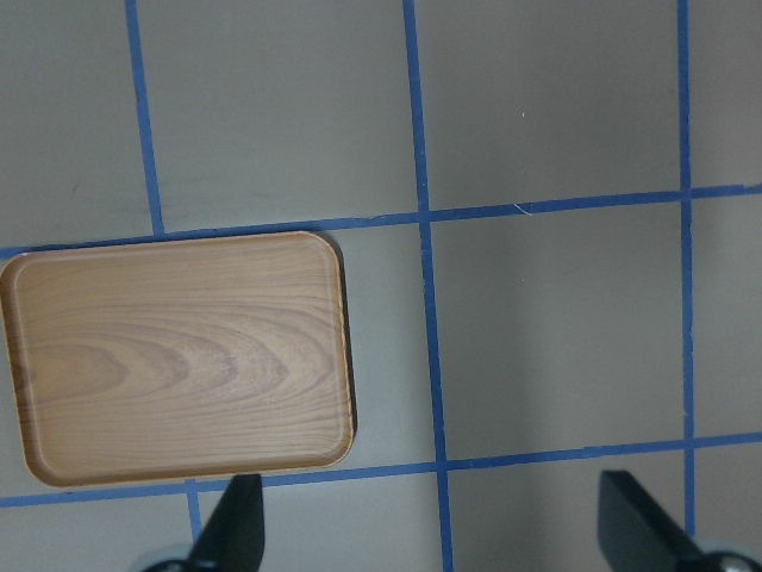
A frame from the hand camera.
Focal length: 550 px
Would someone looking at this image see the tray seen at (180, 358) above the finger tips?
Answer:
Yes
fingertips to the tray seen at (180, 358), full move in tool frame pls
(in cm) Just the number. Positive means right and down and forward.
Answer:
(-20.6, 4.8, 35.2)
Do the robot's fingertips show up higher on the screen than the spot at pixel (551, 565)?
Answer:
Yes
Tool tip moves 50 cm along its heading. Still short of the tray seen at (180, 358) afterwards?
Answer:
No
